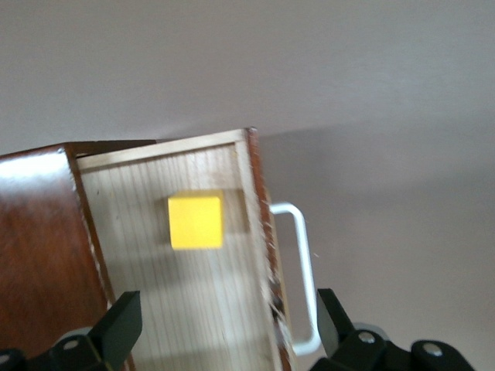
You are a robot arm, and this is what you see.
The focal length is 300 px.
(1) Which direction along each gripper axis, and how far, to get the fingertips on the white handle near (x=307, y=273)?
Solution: Right 10.2 cm, down 10.7 cm, forward 28.4 cm
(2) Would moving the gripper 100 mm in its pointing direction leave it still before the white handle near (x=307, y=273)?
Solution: Yes
